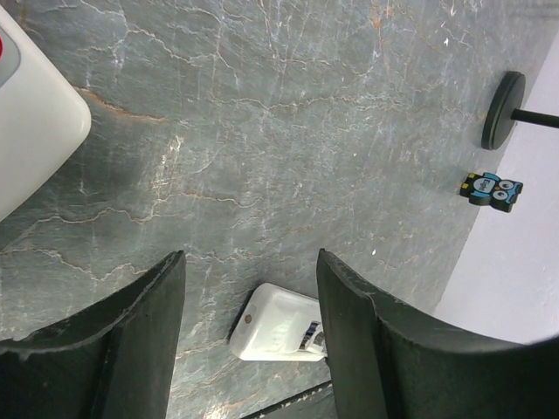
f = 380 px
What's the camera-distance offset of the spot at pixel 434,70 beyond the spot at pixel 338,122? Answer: 9.5 centimetres
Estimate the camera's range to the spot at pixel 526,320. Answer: 74.1 centimetres
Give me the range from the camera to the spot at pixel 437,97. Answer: 37.1 centimetres
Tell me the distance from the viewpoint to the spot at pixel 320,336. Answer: 29.1 centimetres
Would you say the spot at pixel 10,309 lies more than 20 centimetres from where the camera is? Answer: No
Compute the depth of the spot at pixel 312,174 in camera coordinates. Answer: 24.6 centimetres
